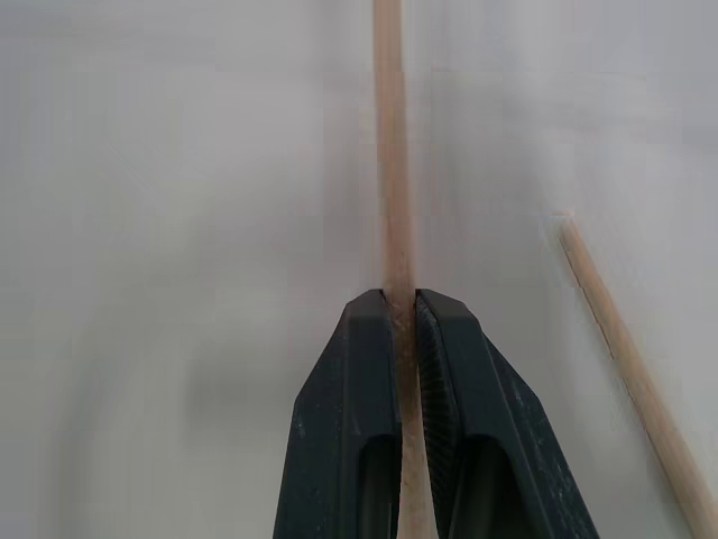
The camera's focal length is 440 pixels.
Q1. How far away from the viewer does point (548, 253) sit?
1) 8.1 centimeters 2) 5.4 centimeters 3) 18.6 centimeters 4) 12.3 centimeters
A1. 4)

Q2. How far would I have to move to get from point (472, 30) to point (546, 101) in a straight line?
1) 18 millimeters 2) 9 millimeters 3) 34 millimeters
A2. 3)

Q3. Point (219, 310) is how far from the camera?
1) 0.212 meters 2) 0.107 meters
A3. 2)

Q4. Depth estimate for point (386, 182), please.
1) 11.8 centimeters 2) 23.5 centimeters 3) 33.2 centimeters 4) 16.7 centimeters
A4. 1)

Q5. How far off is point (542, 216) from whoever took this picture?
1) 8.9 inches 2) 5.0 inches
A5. 2)

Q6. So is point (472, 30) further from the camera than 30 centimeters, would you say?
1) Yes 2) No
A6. 2)

